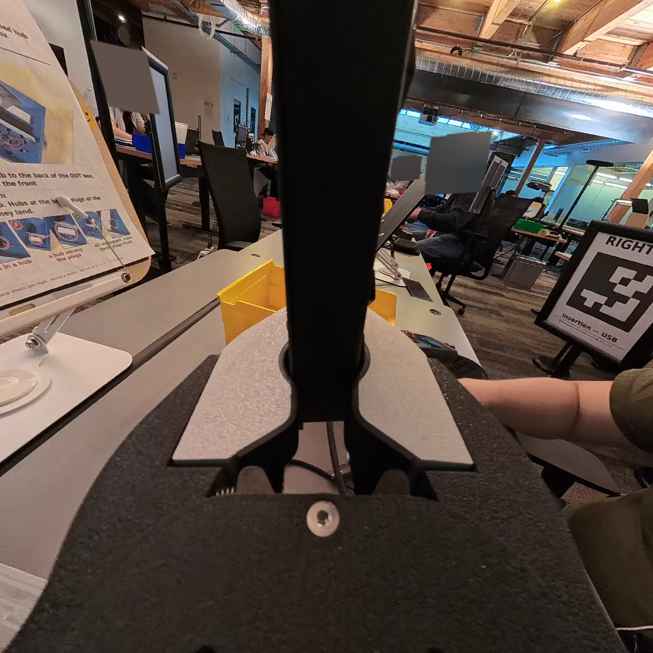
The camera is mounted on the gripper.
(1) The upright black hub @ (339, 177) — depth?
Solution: Approximately 5.2 centimeters.
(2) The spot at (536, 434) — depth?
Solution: Approximately 43.8 centimeters.
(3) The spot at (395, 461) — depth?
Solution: Approximately 6.5 centimeters.
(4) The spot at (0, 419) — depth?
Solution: Approximately 29.1 centimeters.
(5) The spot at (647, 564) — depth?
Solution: Approximately 30.8 centimeters.
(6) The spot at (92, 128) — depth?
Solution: Approximately 31.7 centimeters.
